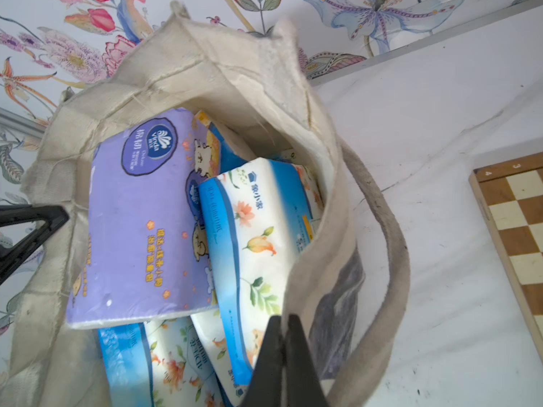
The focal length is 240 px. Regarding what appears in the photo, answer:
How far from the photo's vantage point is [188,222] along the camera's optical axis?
17.1 cm

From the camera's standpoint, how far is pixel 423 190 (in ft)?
1.053

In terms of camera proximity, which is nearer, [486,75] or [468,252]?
[468,252]

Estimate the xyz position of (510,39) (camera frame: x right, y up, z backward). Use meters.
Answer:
(0.329, 0.210, -0.308)

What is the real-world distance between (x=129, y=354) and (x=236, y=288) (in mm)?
124

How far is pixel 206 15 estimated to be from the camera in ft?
1.292

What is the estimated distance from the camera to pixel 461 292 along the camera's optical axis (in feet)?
0.905

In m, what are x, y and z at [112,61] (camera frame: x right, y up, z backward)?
(-0.320, 0.268, -0.494)

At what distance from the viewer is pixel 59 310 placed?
0.216 metres

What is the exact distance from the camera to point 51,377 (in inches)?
7.96

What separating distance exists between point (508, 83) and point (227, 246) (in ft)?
1.331

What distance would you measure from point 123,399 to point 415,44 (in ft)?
1.861

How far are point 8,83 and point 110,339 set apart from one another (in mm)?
690

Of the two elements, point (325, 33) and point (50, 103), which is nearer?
point (325, 33)

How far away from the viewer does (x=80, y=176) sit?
0.778 ft

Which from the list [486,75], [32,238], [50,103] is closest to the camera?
[32,238]

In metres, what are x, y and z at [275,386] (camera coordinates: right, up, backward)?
(0.001, -0.044, -0.065)

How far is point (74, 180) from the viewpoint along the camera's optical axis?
0.237 metres

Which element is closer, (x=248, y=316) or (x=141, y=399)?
(x=248, y=316)

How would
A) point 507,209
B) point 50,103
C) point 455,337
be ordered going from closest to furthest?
point 507,209 < point 455,337 < point 50,103

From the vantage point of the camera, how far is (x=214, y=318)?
19.1cm

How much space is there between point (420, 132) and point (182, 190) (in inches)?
13.30
